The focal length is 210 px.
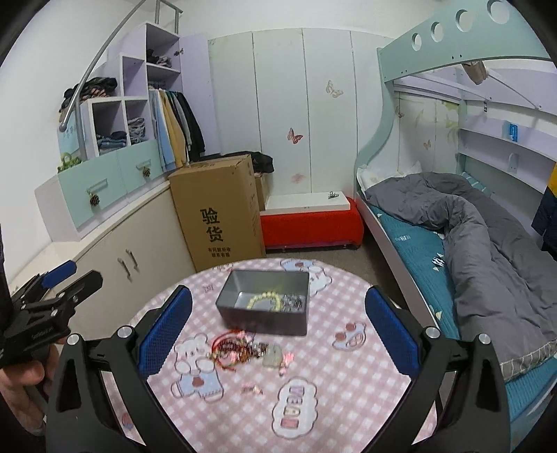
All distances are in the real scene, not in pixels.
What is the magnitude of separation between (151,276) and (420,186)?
1746mm

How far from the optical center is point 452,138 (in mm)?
1390

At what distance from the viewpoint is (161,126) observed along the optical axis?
1.08m

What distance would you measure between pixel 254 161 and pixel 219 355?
132.3 centimetres

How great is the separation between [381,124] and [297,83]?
0.74m

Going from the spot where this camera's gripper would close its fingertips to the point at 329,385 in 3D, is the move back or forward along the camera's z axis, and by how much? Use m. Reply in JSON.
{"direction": "forward", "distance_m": 0.104}

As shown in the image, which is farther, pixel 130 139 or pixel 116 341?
pixel 130 139

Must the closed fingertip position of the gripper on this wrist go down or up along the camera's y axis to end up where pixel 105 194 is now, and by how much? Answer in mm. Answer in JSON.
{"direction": "up", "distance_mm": 187}

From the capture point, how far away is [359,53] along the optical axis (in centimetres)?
119.9

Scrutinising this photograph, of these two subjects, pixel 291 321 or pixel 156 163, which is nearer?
pixel 291 321

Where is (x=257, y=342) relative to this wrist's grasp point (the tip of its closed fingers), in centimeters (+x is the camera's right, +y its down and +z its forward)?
(-3.6, 15.2, 18.6)

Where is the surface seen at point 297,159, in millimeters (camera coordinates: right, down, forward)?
(152, -548, 1688)

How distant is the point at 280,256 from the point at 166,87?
1.72 meters

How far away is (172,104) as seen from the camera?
1.14 metres

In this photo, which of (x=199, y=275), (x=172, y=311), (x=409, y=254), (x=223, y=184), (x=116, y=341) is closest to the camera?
(x=116, y=341)

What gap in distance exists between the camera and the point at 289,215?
1.54 m

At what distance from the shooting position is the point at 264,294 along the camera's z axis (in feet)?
1.32

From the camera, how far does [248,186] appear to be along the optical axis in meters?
1.20

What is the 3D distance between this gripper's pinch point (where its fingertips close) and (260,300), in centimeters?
28.8

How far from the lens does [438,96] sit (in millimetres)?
1228

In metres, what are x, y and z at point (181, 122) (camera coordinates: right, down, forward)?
(-0.673, -0.723, 1.256)

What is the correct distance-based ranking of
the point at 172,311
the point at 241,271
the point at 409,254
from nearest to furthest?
the point at 172,311 → the point at 241,271 → the point at 409,254

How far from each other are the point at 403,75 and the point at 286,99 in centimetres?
90.3

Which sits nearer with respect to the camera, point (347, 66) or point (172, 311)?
point (172, 311)

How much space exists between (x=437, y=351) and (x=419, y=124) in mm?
2010

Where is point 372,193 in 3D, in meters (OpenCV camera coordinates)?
(0.660, -0.236, 1.396)

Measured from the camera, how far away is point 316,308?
36.9 centimetres
